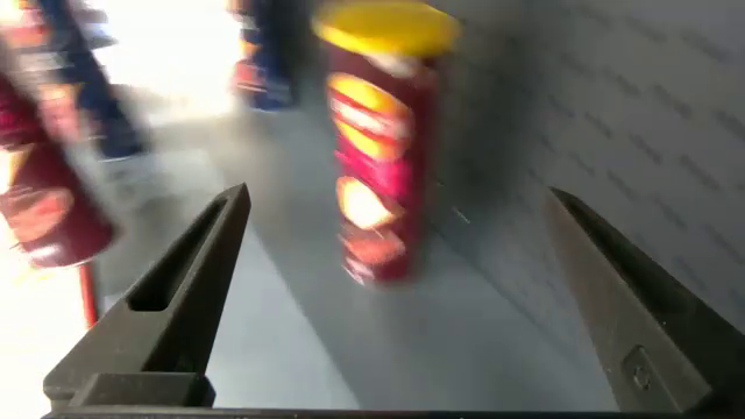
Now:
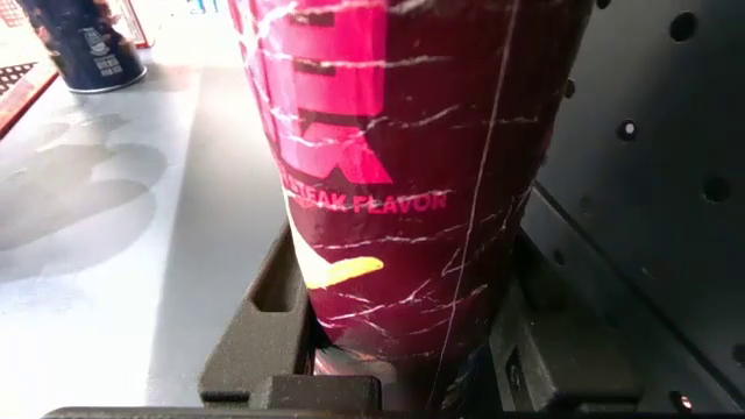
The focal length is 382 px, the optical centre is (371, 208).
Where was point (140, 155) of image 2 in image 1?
[196, 194]
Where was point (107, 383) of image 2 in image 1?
[270, 298]
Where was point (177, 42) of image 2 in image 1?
[152, 106]
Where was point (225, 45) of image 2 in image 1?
[196, 105]
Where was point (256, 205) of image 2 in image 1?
[292, 208]
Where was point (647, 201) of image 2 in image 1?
[468, 172]
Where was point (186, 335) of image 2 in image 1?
[295, 272]
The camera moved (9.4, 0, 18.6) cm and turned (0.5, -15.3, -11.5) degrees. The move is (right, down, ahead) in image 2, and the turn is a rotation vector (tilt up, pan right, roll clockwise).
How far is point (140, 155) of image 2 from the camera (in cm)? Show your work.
In image 1: (196, 194)
Lens distortion: small
Without the rotation = (196, 194) rotated by (-0.5, 15.3, 11.5) degrees = (313, 176)
Parallax in x = 313 − 140 = 173 px
Pixels from centre = 313 − 371 = -58 px
Depth = (focal length × move right − pixels from centre × move ahead) ÷ parallax = (382 × 9.4 − (-58) × 18.6) ÷ 173 = (3590.8 − (-1078.8)) ÷ 173 = 4669.6 ÷ 173 = 27.0 cm
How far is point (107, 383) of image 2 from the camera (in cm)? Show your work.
In image 1: (270, 298)
Lens distortion: small
Without the rotation = (270, 298) rotated by (-0.5, 15.3, 11.5) degrees = (358, 287)
Parallax in x = 358 − 107 = 251 px
Pixels from centre = 358 − 371 = -13 px
Depth = (focal length × move right − pixels from centre × move ahead) ÷ parallax = (382 × 9.4 − (-13) × 18.6) ÷ 251 = (3590.8 − (-241.8)) ÷ 251 = 3832.6 ÷ 251 = 15.3 cm
